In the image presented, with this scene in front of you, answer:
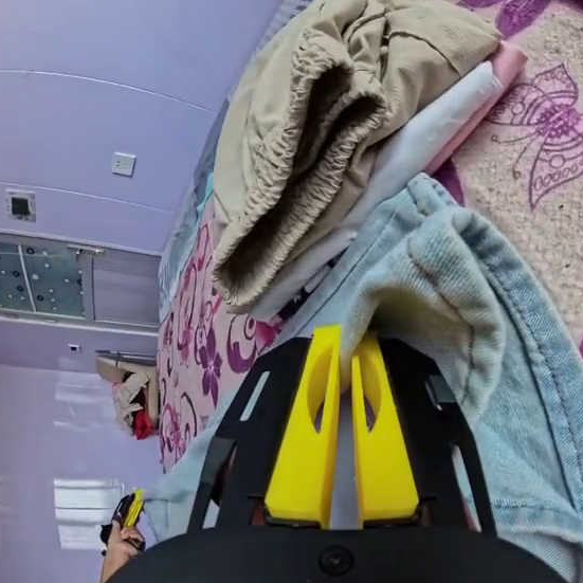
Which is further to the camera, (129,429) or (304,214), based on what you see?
(129,429)

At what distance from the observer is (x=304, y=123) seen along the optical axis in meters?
0.148

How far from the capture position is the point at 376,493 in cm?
5.5

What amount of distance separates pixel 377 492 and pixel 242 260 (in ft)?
0.563

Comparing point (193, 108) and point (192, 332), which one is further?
point (193, 108)

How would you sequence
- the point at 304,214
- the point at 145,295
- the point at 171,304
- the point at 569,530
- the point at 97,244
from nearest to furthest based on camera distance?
the point at 569,530 → the point at 304,214 → the point at 171,304 → the point at 97,244 → the point at 145,295

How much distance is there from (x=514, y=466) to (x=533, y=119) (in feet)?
0.569

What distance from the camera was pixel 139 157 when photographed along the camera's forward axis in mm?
1089

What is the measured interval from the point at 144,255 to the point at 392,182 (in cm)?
160.5

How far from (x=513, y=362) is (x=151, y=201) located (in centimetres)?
144.6

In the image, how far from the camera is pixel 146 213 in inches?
51.79

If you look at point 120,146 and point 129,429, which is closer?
point 120,146

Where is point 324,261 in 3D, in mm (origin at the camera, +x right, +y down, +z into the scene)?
(23, -22, 215)

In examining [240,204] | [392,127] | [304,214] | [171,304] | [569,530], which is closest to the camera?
[569,530]

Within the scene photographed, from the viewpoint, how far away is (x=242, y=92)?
29.3cm

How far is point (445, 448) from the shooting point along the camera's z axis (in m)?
0.062

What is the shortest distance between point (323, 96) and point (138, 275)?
1.739 meters

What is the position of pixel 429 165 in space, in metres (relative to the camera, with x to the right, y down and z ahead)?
(0.079, -0.078, 0.160)

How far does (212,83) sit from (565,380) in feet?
3.960

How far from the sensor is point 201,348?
0.547 m

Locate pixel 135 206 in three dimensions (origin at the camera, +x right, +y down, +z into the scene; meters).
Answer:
(-0.714, -0.394, 1.275)

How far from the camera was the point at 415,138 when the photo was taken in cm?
14.6

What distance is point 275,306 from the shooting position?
0.262 m
